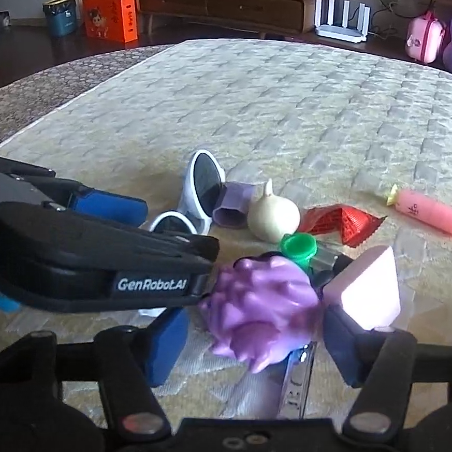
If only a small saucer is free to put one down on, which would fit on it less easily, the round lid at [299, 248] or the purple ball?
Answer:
the purple ball
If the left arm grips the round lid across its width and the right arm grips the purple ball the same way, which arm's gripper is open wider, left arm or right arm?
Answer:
right arm
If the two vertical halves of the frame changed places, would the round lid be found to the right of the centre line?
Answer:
no
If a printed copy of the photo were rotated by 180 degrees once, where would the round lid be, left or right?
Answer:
left
